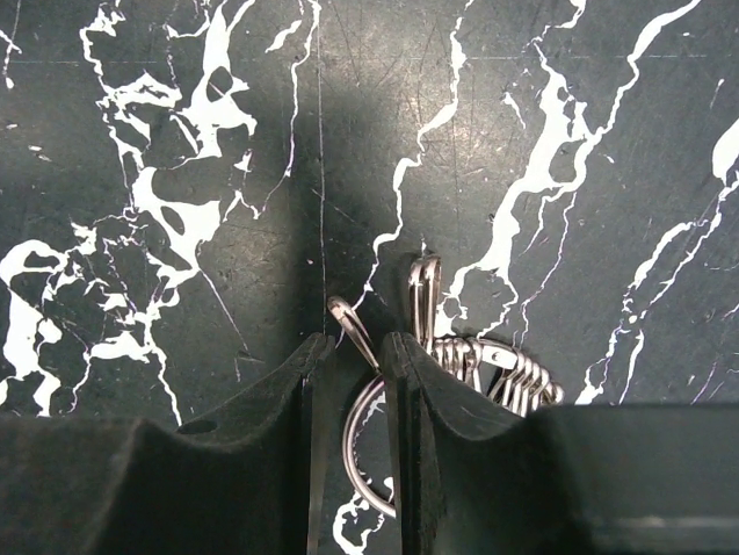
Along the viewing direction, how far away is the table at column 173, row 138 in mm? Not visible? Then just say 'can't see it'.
134
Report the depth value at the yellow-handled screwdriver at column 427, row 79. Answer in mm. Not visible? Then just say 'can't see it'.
can't see it
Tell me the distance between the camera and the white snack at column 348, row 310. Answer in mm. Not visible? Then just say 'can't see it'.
can't see it
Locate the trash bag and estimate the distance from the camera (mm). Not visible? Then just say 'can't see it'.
can't see it
